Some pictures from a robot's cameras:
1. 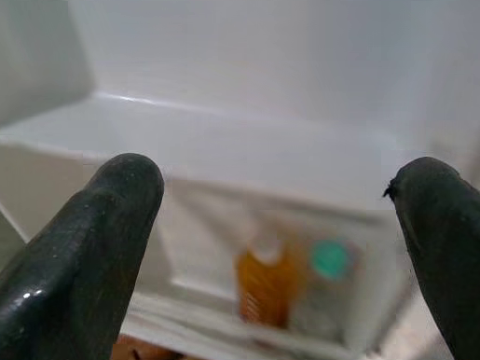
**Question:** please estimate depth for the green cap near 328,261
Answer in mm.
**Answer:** 321

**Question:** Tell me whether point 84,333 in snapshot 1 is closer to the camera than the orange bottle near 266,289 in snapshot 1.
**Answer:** yes

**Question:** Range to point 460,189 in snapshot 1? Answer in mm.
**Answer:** 78

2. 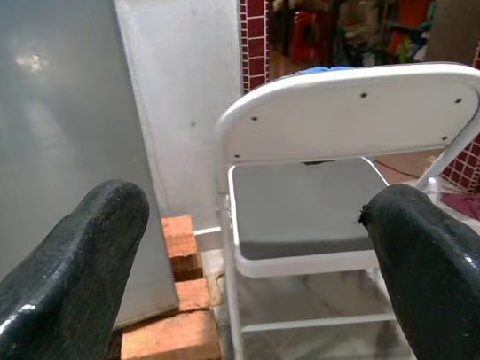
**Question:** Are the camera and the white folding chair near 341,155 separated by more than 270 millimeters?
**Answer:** yes

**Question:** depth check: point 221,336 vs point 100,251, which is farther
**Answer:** point 221,336

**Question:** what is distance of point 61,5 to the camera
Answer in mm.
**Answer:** 475

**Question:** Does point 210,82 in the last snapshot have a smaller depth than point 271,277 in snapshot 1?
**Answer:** no

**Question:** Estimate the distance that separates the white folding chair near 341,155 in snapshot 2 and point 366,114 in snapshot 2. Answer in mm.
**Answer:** 102

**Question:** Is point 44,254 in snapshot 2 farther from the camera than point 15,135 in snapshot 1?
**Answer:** no

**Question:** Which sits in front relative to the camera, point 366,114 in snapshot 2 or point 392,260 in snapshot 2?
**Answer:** point 392,260 in snapshot 2

